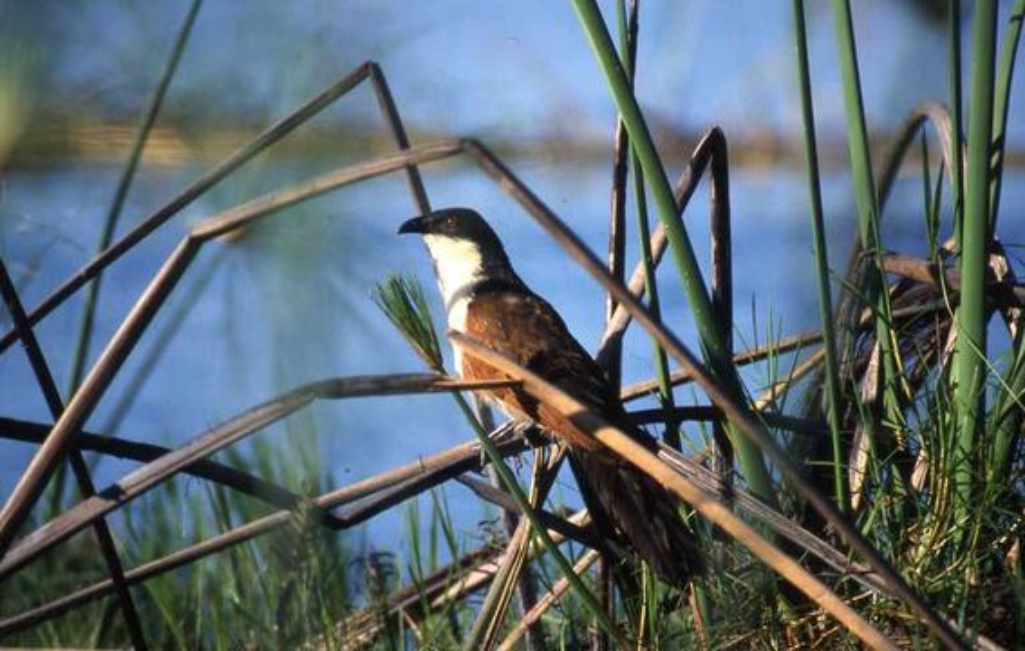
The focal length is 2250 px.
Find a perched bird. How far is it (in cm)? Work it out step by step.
Location: (559, 364)
Endpoints: (432, 212), (686, 581)
Span in the image = √((686 - 432)² + (581 - 212)²) = 448 px
Real span ≈ 39.0 cm
Depth = focal length × real span / span in the image = 2250 × 39.0 / 448 = 195.9 cm
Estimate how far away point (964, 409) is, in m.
1.660
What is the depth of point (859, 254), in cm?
179.0
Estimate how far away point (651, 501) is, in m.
1.710
